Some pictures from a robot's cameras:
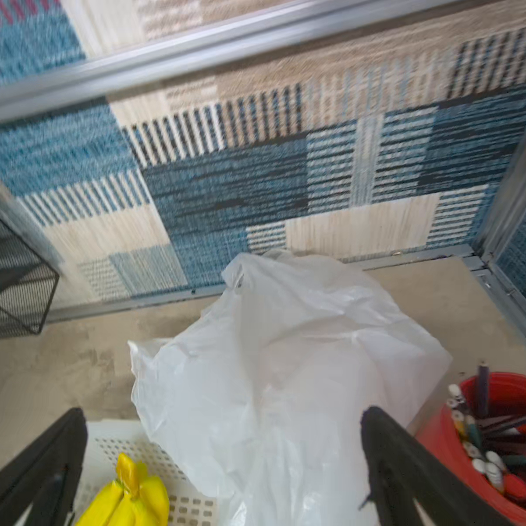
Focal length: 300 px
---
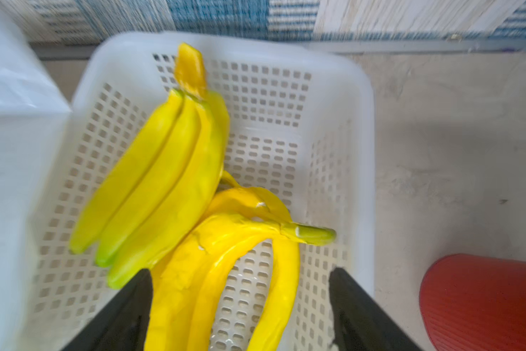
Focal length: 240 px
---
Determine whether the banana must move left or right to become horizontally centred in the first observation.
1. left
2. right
2.
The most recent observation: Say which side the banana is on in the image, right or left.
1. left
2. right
1.
